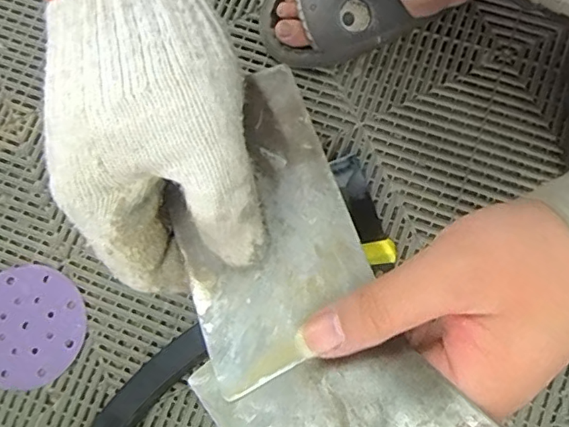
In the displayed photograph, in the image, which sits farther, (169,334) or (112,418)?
(169,334)

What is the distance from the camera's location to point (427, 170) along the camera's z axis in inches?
24.31

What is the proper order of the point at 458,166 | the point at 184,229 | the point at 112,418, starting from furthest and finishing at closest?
the point at 458,166
the point at 112,418
the point at 184,229

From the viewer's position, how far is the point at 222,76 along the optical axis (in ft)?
0.625

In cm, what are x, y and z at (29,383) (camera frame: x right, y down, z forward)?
(-29.2, 19.5, 61.5)

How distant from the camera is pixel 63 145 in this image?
0.642ft

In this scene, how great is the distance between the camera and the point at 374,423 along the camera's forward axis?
7.36 inches

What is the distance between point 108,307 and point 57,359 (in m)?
0.079

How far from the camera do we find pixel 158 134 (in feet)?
0.609

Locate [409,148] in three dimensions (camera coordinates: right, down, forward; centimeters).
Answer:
(15.2, -7.9, 62.7)

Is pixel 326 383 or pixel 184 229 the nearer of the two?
pixel 326 383

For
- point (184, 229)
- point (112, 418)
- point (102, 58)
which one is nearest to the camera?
point (102, 58)

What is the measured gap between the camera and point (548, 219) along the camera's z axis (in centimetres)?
19.1

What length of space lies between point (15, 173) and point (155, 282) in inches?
21.42

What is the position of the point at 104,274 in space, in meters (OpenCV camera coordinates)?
(-0.216, 0.073, 0.643)

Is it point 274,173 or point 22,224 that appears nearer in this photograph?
point 274,173

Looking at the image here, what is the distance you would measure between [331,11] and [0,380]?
569mm

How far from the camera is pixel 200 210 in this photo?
0.198 m

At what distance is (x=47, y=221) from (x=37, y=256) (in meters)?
0.044

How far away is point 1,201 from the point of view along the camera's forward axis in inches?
26.35

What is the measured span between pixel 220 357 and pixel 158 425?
17.10 inches

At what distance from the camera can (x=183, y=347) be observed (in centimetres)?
56.6

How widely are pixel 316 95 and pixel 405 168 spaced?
144 mm
